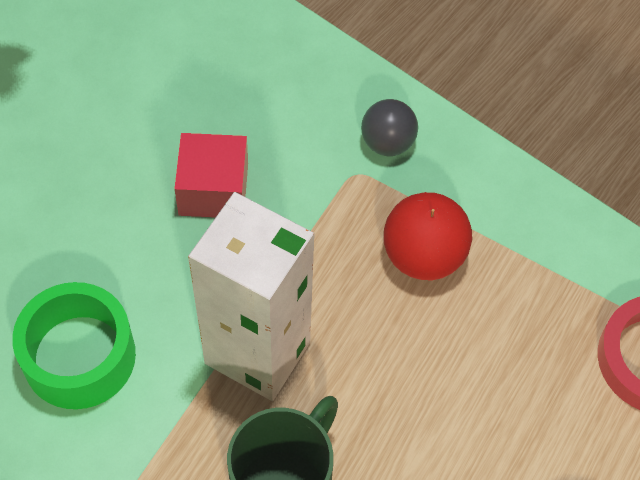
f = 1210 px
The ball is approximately 2.1 inches in width.
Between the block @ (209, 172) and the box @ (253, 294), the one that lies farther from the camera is the block.
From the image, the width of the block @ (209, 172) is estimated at 2.5 inches.
